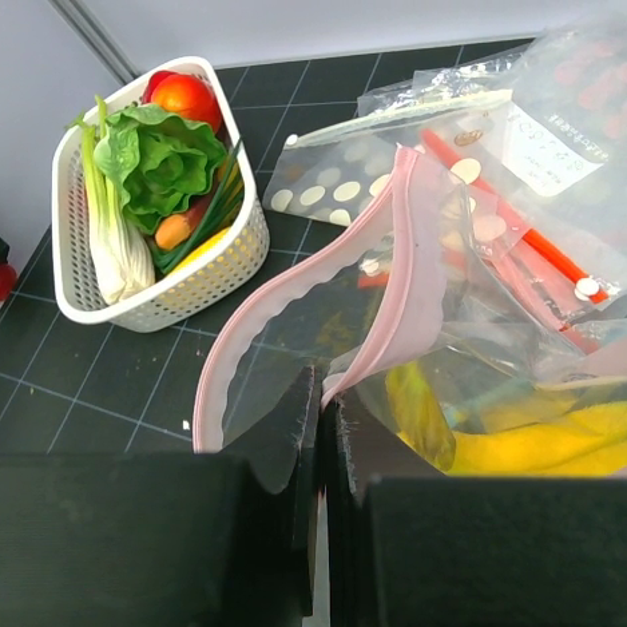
i want the lettuce seen at 159,157 where the basket seen at 191,288 is. how far left/right, up/down and forward/back in camera terms? [inches]
right: 1.0 inches, down: 4.7 inches, forward: 0.9 inches
Looking at this image, is the lettuce narrow enough for a gripper whose fingers open to 2 inches?
nope
